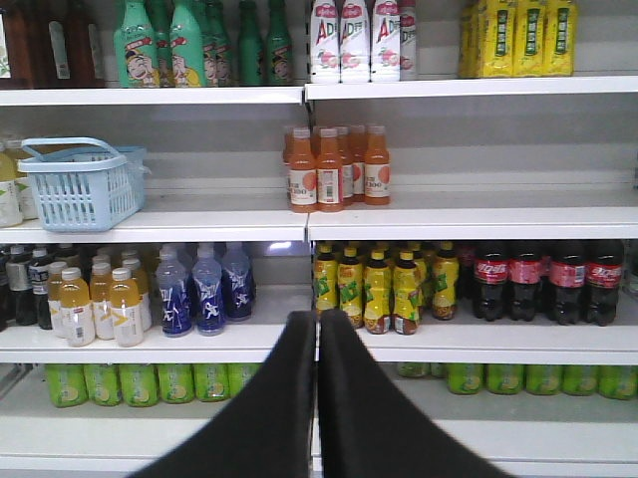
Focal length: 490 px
Please determine whether pixel (x=105, y=128) is closer to the camera than pixel (x=21, y=17). -> No
What is the depth value of pixel (x=514, y=436), in millimeters? Roughly is fine. Use a full sentence. -> As far as I can tell, pixel (x=514, y=436) is 1216 millimeters from the camera.
Distance of pixel (x=89, y=398) from the lens, in millimeters? Roughly is fine. Tell me briefly. -> Along the camera's viewing axis, pixel (x=89, y=398) is 1163 millimeters out.
